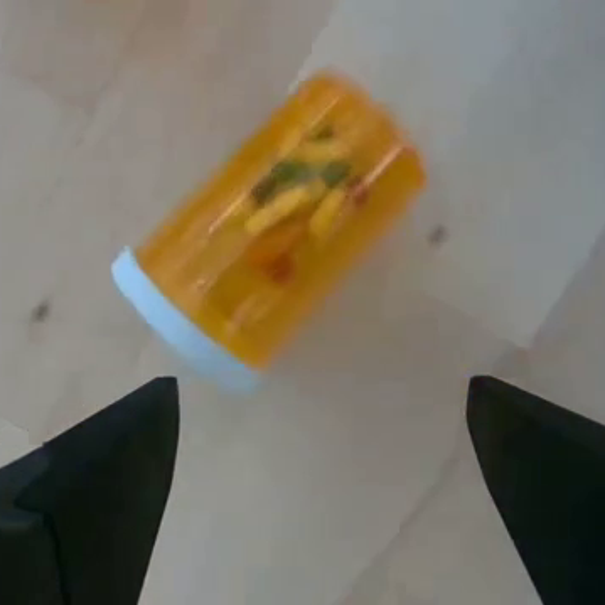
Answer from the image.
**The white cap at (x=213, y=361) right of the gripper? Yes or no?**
No.

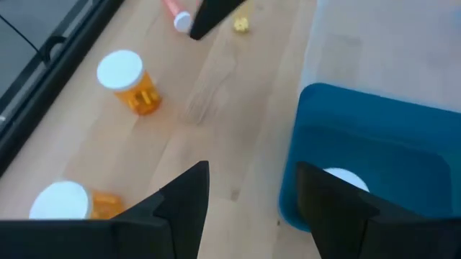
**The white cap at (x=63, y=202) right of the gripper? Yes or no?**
No.

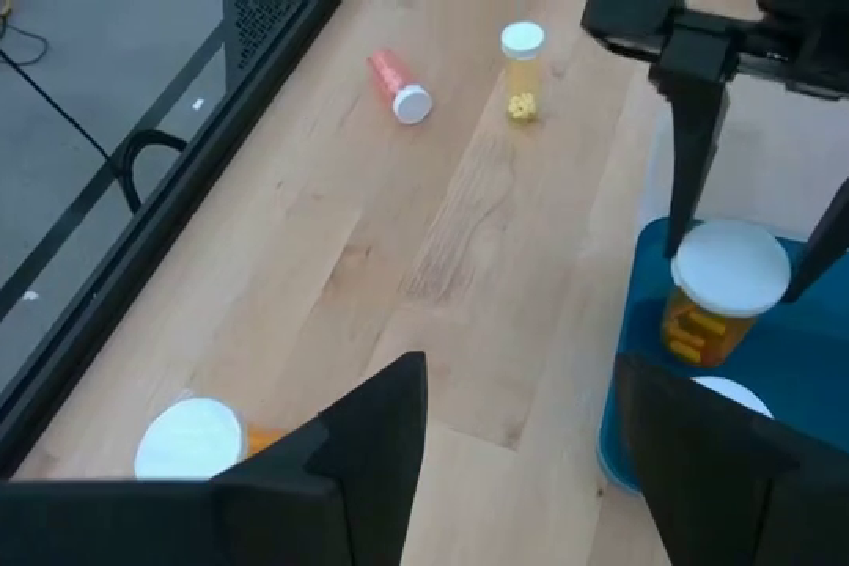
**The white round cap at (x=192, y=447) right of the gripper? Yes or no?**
No.

